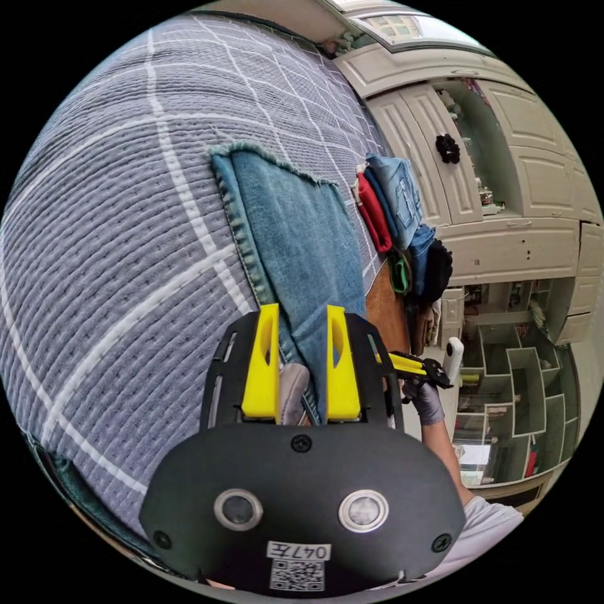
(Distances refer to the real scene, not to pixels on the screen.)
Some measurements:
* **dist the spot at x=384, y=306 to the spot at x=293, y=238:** 636 millimetres
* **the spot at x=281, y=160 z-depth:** 292 millimetres
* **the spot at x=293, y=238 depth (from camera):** 314 millimetres
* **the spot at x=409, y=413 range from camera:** 1986 millimetres
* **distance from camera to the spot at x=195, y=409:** 179 millimetres
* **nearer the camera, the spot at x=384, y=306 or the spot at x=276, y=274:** the spot at x=276, y=274
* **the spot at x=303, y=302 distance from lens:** 329 millimetres
